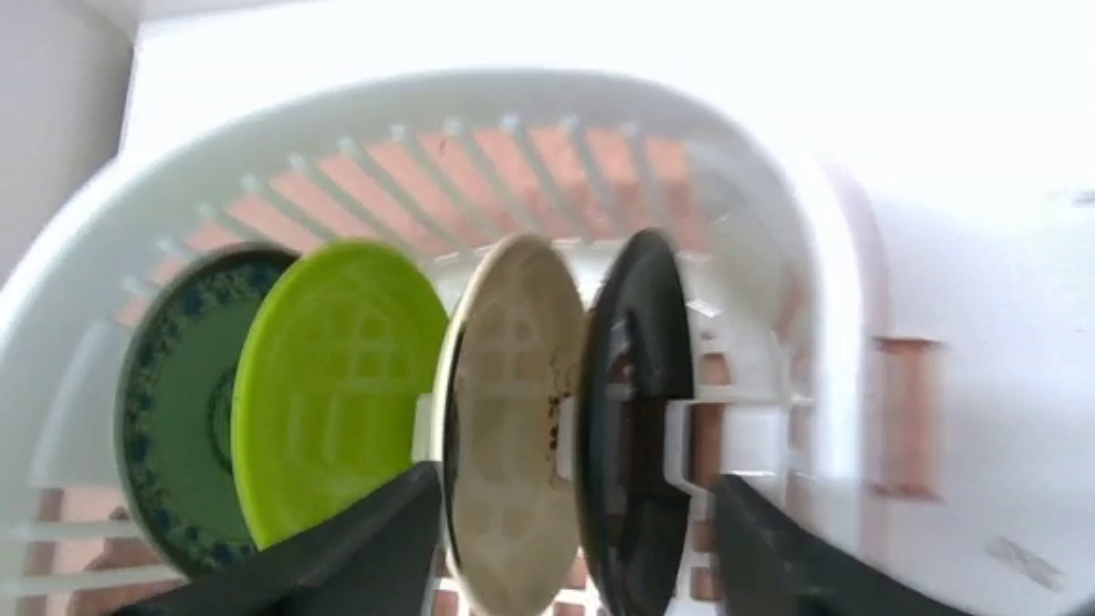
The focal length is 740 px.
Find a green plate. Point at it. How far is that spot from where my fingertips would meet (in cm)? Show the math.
Where the fingertips would meet: pixel (573, 482), depth: about 14.9 cm
Green plate: pixel (182, 356), depth: about 29.4 cm
Ahead = object depth - fingertip depth = 29.4 - 14.9 = 14.5 cm
Right of the fingertips: about -16.2 cm
Down from the fingertips: about -3.4 cm
Distance = sqrt(ahead^2 + right^2 + down^2) = sqrt(14.5^2 + (-16.2)^2 + (-3.4)^2) = 22.0 cm
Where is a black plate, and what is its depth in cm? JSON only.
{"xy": [631, 514], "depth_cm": 26.7}
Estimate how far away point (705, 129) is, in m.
0.226
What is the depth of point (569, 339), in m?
0.333
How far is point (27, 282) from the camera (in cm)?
27.2
